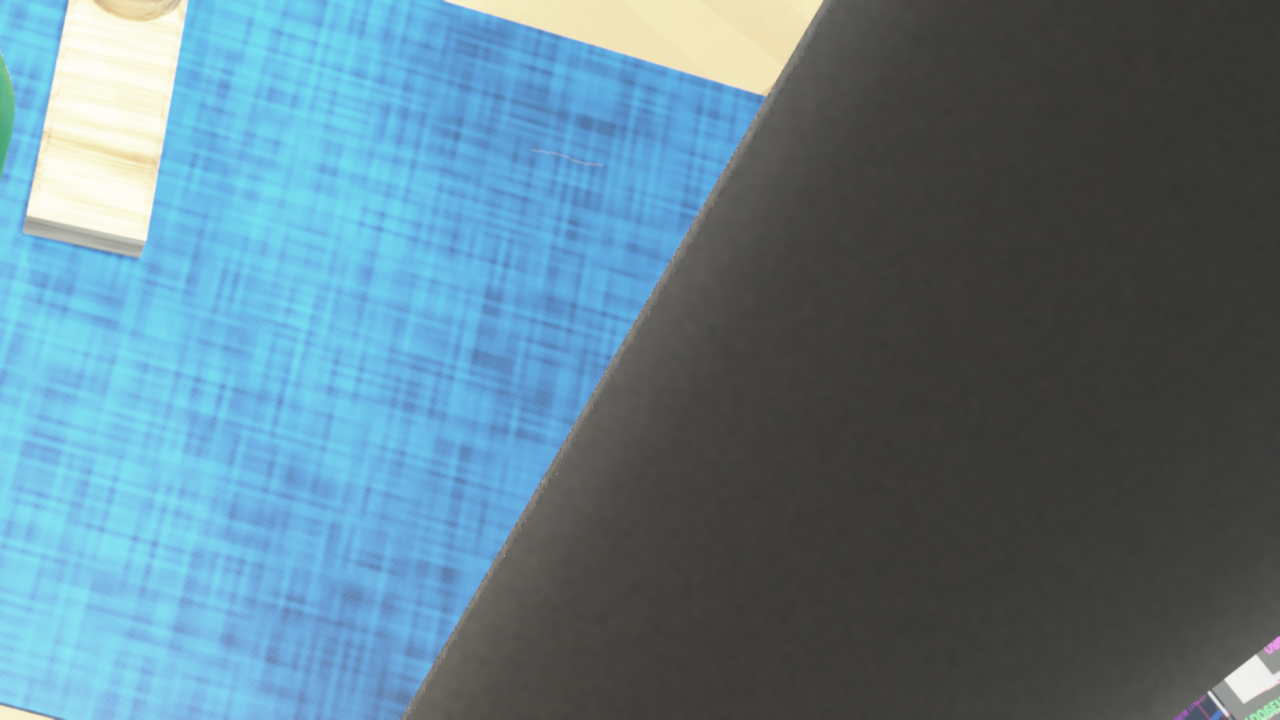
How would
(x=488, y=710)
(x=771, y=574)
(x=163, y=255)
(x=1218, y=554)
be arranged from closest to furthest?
(x=1218, y=554) < (x=771, y=574) < (x=488, y=710) < (x=163, y=255)

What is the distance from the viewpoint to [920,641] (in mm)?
291

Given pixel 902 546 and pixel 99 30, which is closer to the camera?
pixel 902 546

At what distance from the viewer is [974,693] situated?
299mm

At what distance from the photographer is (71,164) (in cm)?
89.5

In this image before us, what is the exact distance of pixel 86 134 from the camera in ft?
2.958

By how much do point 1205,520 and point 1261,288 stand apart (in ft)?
0.120

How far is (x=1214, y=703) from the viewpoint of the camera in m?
0.893

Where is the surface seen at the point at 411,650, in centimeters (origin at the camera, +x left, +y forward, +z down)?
(5.5, 86.1, 7.0)

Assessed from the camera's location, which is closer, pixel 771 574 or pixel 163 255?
pixel 771 574

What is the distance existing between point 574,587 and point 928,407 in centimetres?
8.8

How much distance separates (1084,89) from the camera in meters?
0.224

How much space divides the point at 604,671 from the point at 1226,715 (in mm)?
570

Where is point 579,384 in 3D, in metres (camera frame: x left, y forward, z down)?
(0.016, 0.918, 0.006)

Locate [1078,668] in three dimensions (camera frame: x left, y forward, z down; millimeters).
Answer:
(-36, 289, 25)

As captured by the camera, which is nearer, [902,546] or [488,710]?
[902,546]

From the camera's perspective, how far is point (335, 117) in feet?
3.092

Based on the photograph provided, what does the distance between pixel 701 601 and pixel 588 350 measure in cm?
61.0

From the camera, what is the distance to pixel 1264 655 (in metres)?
0.903

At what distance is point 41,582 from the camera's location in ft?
2.765

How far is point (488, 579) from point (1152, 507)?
0.154m

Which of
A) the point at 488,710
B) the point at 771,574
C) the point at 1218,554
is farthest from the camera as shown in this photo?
the point at 488,710

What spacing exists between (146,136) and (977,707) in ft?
2.068
